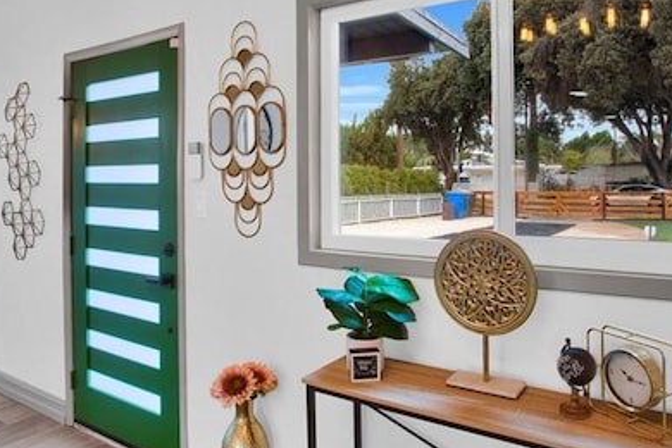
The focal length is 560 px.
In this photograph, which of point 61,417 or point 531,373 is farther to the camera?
point 61,417

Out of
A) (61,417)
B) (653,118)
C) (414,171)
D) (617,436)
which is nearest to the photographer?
(617,436)

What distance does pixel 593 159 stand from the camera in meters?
1.73

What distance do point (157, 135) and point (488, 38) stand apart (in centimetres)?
165

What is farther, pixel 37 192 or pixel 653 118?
pixel 37 192

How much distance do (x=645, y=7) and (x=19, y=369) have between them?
12.7ft

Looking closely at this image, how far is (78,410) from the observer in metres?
3.24

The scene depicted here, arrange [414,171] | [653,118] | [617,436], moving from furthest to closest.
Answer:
[414,171], [653,118], [617,436]

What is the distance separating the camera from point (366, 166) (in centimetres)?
221

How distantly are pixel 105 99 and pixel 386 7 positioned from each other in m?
1.70

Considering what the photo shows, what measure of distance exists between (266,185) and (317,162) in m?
0.26

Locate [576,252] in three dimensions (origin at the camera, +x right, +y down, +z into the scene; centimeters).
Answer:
(74, 8, 173)

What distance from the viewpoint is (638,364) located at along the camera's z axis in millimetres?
1420

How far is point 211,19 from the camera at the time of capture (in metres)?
2.43

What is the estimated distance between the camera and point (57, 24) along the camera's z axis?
124 inches

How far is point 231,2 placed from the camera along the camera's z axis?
2351 millimetres

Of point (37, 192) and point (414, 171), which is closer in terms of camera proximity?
point (414, 171)

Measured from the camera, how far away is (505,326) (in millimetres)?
1637

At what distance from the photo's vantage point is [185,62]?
2.54 m

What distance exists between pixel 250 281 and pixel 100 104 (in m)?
1.40

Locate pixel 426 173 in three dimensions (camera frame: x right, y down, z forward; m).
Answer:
(0.33, -0.19, 2.06)

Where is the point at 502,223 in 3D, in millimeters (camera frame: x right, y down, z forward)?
(547, -6, 1844)

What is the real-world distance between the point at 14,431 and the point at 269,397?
1813mm
